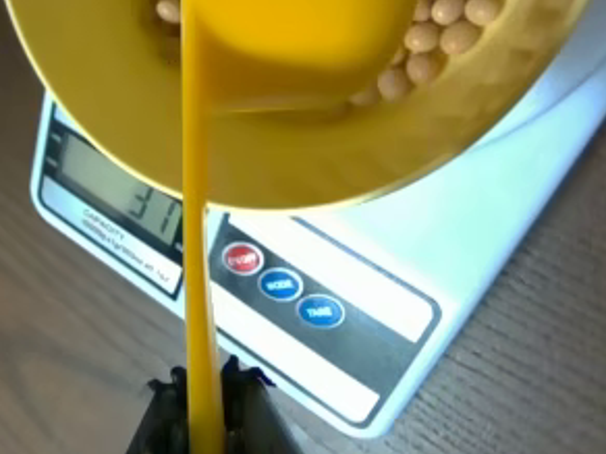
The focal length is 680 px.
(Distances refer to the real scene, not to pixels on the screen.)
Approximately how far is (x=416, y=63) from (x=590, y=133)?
1.78 inches

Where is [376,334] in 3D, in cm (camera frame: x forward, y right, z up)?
(20.0, 2.0, -3.0)

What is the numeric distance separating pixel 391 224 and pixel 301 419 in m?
0.09

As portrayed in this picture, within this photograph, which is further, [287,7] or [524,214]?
[524,214]

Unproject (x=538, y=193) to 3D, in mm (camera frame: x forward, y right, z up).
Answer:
(171, 55, 8)

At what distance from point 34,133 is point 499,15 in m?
0.18

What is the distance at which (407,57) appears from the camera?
151 mm

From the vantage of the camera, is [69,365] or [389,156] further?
[69,365]

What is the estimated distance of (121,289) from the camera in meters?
0.26

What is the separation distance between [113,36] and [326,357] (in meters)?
0.12

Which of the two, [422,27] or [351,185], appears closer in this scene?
[351,185]

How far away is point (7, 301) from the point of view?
11.38 inches

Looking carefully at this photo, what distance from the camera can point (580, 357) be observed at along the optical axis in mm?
201

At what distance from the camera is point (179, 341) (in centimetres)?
25.5

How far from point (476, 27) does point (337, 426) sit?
0.13 metres

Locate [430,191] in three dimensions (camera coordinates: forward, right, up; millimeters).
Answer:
(179, 32, 9)

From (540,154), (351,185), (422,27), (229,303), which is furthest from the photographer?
(229,303)

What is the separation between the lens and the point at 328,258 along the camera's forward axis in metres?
0.20

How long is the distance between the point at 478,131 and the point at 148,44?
85 mm

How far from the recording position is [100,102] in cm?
14.4

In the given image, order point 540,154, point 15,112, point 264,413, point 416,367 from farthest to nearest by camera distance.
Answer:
point 15,112 → point 416,367 → point 540,154 → point 264,413

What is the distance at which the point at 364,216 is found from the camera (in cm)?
18.8

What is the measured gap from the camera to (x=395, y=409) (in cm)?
20.9
